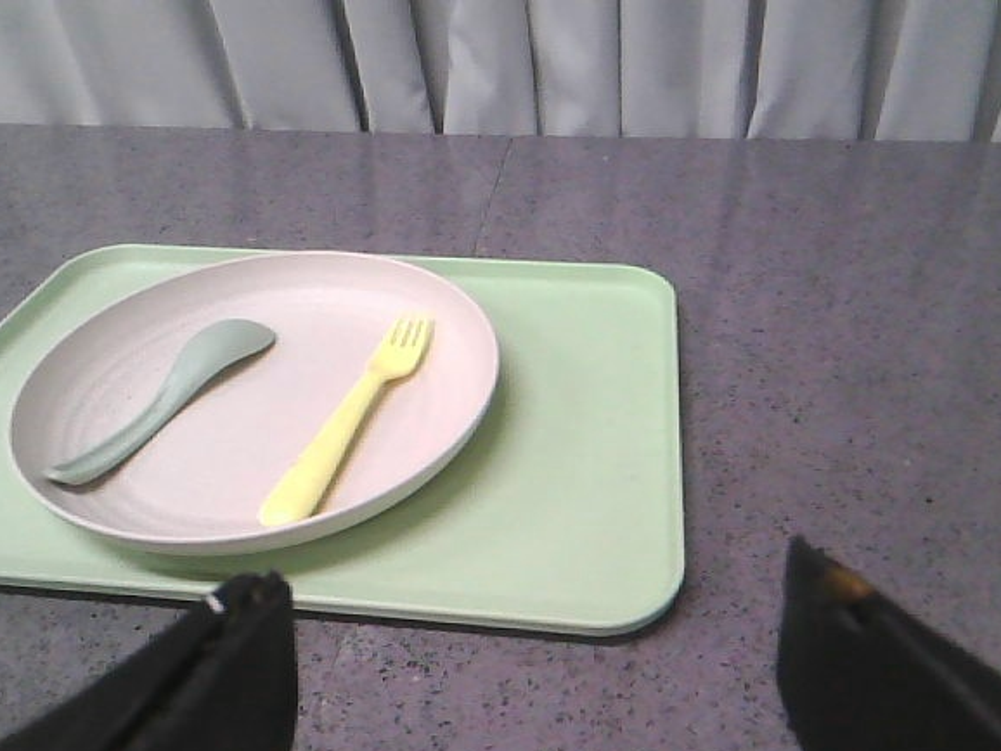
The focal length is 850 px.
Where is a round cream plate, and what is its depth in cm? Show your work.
Pixel: (191, 492)
Opposite edges: (16, 463), (496, 343)
Size in the image = √((496 − 16)² + (463 − 343)²) = 495 px
Physical size ≈ 21.6 cm
Distance from the camera = focal length × physical size / size in the image = 850 × 21.6 / 495 = 37.1 cm
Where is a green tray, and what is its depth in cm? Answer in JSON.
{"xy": [548, 528], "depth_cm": 36.2}
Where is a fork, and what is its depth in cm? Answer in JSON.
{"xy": [295, 497], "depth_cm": 36.7}
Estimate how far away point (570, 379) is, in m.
0.44
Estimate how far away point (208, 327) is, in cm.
45.7
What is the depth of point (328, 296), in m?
0.49
